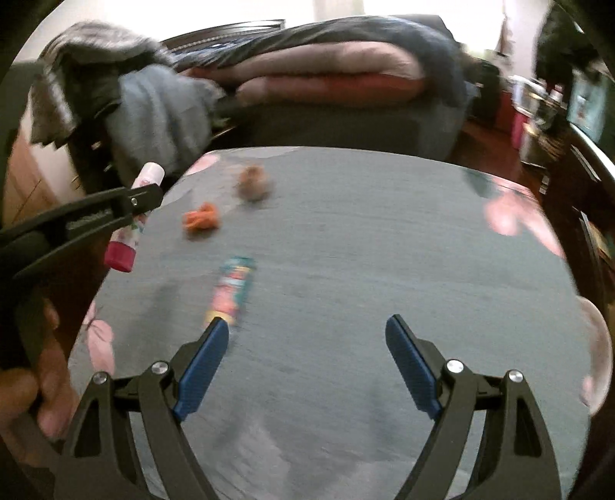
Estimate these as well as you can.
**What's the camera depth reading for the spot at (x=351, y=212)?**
239 mm

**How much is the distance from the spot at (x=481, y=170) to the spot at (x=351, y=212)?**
1585 mm

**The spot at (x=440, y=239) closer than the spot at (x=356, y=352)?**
No

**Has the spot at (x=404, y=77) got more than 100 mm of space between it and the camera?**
Yes

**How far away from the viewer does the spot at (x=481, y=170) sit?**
1211 mm

